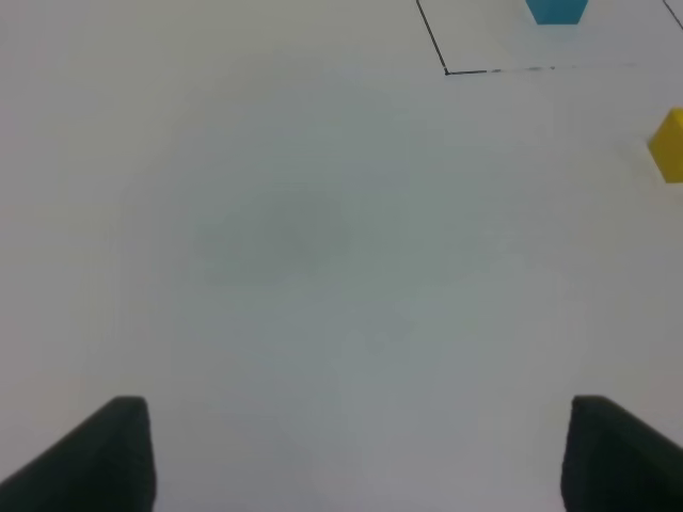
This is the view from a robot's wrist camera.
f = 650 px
By how much should the gripper move forward to bring its tips level with the yellow block at pixel (667,141)?
Close to 35.9 cm.

Does the yellow block at pixel (667,141) appear on the right-hand side relative to the gripper? Write 1 for yes and 0 for no.
1

